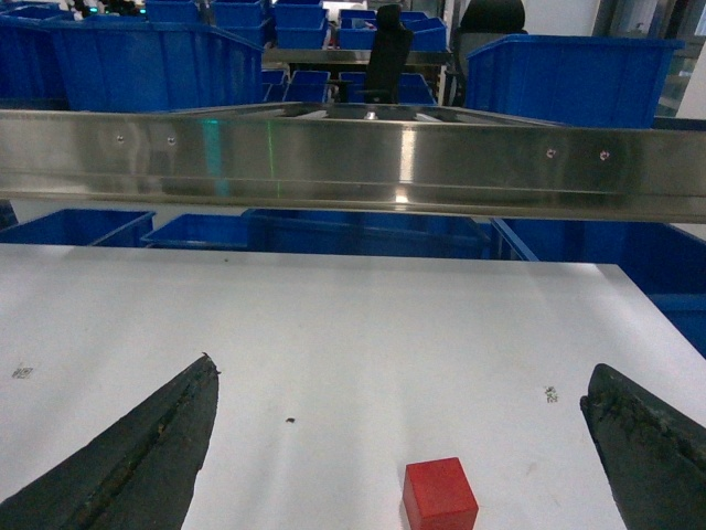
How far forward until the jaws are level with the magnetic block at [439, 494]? 8.2 centimeters
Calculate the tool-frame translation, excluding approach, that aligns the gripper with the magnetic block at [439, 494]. right: 3.4 centimeters, down: 16.9 centimeters
